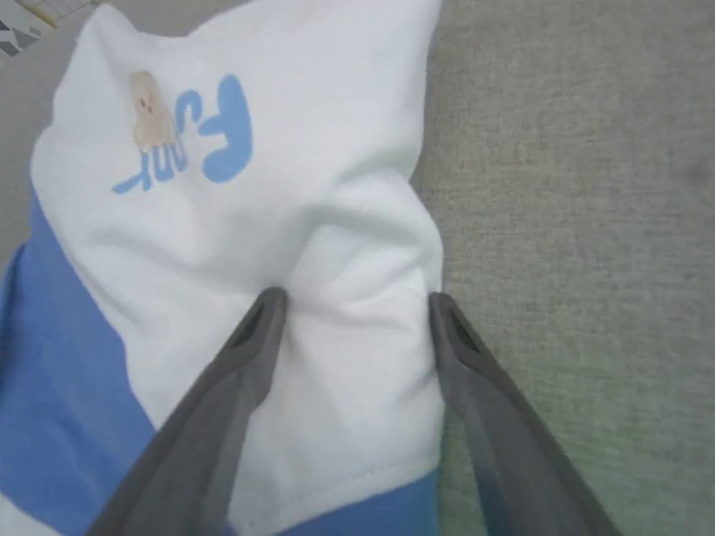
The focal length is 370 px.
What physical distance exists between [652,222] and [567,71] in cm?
5.4

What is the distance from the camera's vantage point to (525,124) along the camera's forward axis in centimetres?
11.2

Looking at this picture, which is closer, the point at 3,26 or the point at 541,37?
the point at 541,37

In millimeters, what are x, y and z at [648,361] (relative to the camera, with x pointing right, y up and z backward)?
(67, -22, -86)

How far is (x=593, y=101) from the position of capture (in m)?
0.108

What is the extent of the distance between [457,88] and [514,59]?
0.019 m

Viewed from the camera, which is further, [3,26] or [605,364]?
[3,26]

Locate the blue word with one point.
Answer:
(237, 134)

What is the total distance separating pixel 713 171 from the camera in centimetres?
9.2

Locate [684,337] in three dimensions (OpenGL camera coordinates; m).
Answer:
(0.075, -0.016, -0.085)

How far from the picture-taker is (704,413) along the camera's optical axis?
3.15 inches

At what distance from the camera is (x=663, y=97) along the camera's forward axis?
4.00 inches

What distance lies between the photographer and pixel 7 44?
1025mm

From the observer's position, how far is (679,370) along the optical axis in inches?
3.30

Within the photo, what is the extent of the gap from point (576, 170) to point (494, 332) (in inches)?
2.00

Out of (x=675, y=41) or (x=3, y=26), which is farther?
(x=3, y=26)

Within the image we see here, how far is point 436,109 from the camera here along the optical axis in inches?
4.94

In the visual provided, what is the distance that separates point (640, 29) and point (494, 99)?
0.151ft
